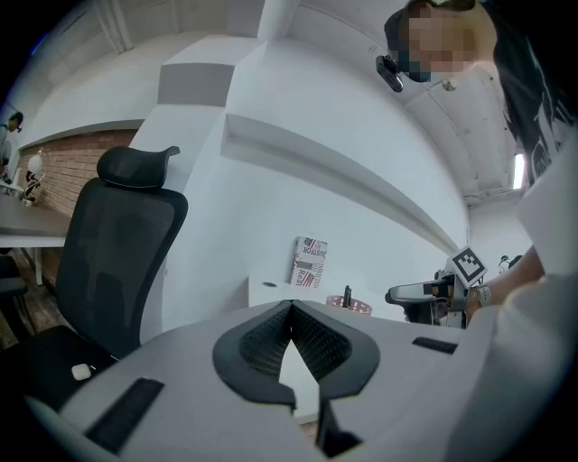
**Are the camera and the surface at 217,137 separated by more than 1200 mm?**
no

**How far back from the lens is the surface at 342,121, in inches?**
approx. 27.0 in

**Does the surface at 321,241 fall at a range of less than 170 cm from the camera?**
yes

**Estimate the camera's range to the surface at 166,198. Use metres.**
approx. 0.296 m

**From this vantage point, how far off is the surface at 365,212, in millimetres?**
approx. 886 mm

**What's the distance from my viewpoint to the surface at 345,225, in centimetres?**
approx. 82.3 cm

